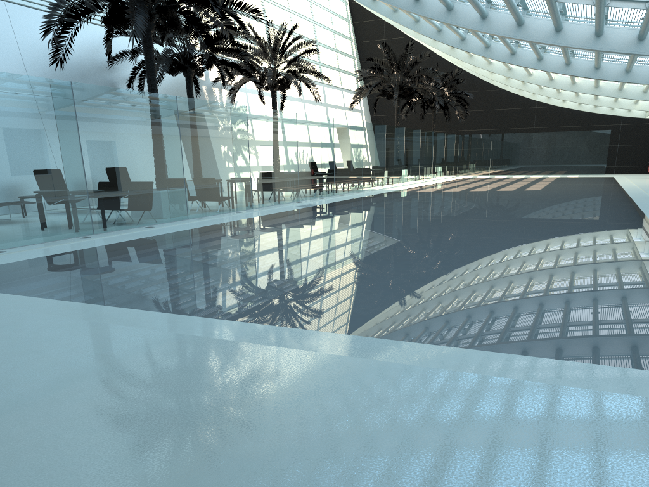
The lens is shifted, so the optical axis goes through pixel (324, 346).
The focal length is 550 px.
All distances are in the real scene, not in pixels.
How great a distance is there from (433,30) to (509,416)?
21.6 meters

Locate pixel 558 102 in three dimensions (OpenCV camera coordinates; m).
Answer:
(14.87, -15.52, 35.17)

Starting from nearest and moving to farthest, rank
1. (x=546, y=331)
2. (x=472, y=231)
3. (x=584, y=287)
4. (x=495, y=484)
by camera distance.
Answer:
(x=495, y=484) < (x=546, y=331) < (x=584, y=287) < (x=472, y=231)

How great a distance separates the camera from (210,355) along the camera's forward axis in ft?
12.7

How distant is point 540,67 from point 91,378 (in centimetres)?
2090

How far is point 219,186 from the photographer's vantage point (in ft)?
45.5

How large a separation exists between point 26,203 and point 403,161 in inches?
830

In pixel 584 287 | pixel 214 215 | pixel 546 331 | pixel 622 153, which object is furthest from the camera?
pixel 622 153

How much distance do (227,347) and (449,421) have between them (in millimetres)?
1828

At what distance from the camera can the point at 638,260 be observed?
7.24m

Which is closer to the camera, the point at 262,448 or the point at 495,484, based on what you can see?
the point at 495,484

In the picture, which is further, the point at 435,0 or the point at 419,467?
the point at 435,0

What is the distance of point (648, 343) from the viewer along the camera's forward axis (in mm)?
4077

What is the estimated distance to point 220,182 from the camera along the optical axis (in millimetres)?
13882

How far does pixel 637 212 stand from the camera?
43.1 feet

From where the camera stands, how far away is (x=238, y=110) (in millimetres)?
14221

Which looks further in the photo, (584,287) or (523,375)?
(584,287)

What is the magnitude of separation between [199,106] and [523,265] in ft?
29.9

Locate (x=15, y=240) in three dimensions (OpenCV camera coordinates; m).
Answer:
(-5.06, -1.74, 9.05)

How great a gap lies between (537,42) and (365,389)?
47.5ft

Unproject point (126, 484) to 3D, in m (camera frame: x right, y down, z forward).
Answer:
(-0.84, 0.58, 2.34)

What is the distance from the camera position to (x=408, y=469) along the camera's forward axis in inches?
94.7

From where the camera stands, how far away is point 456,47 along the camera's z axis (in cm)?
2036
